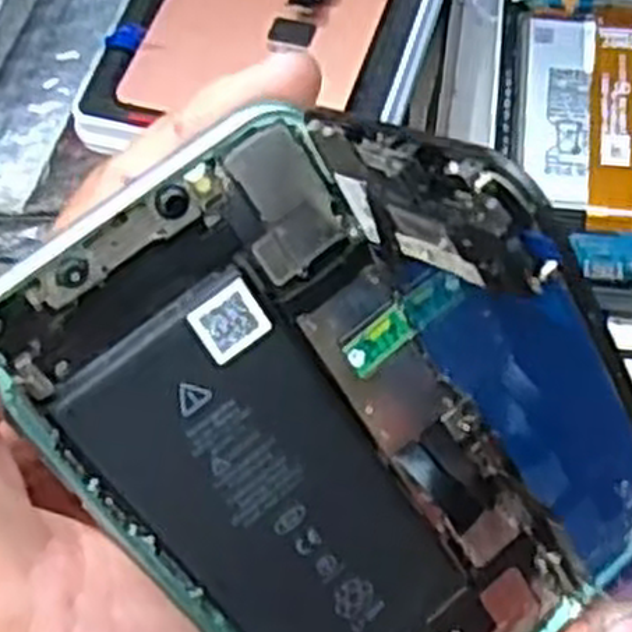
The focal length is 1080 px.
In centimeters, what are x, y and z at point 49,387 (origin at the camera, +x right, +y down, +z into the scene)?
(-4.8, 1.3, 19.9)

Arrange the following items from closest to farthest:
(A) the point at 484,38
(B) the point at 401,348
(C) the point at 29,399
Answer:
1. (C) the point at 29,399
2. (B) the point at 401,348
3. (A) the point at 484,38

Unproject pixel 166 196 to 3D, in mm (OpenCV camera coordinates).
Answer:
(-26, -21, 192)

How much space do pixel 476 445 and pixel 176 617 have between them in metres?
0.072

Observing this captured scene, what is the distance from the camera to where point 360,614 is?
23.8cm

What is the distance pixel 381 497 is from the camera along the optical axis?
0.233 meters

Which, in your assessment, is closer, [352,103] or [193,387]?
[193,387]

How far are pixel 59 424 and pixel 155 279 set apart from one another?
0.102ft

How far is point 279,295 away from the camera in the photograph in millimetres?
208

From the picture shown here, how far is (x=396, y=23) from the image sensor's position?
0.338m

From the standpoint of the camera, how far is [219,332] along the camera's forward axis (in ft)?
0.671

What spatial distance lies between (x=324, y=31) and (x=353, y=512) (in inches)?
6.83

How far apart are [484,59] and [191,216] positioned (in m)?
0.229

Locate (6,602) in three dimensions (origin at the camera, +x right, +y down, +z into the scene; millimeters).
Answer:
(-52, 48, 187)

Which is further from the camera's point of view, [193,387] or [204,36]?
[204,36]

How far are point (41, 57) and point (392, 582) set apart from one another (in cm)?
20.5

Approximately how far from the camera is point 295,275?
0.681 feet

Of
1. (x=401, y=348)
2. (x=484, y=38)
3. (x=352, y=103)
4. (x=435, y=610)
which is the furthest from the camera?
(x=484, y=38)

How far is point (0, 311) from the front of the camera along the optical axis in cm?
19.0

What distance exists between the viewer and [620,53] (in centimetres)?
37.6

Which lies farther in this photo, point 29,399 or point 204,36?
point 204,36

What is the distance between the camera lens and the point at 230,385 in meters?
0.209
